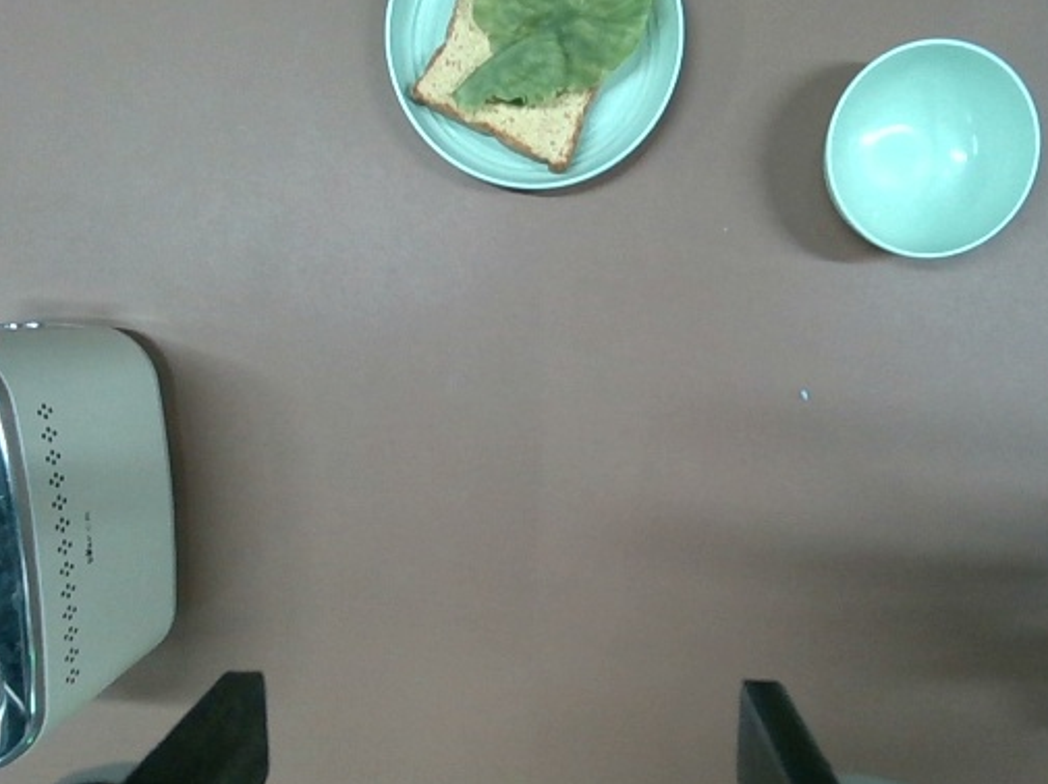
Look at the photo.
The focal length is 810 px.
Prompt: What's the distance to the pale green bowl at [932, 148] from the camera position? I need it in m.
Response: ~0.540 m

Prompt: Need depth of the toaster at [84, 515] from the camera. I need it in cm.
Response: ~48.5 cm

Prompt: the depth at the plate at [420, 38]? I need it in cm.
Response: ~54.4 cm

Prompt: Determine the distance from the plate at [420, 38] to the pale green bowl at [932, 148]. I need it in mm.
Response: ~355 mm

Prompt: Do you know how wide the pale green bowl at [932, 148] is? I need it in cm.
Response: ~13.4 cm

